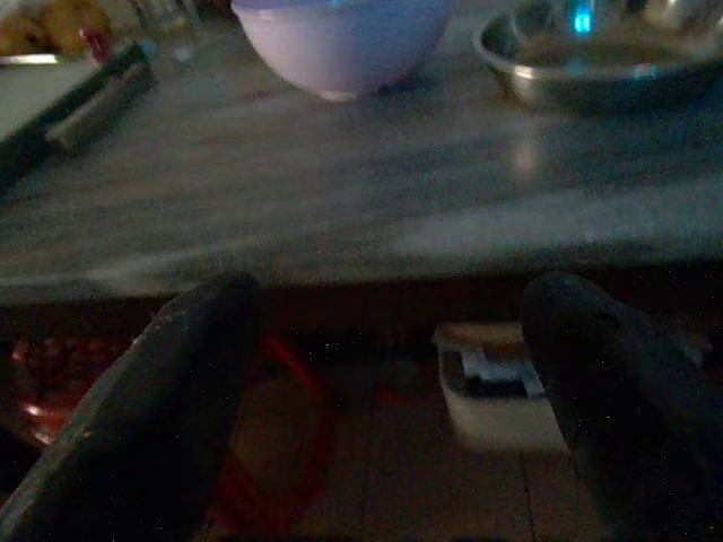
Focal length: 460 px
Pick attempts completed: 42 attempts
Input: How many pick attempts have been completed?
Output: A total of 42 pick attempts have been completed.
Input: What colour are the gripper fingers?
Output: Black.
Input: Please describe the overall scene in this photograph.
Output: The photograph shows a dimly lit streaked countertop holding a bowl, a shiny metal dish and several other items towards the back. Two dark gripper fingers extend into view from the lower corners. Below the counter, a pale open container and some red objects are visible near a tiled floor.
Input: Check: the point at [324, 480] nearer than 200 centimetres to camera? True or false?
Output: True
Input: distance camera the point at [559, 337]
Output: Approximately 8.5 centimetres
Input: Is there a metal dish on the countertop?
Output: Yes, there is.
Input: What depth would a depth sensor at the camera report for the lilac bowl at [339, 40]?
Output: Approximately 26.4 centimetres
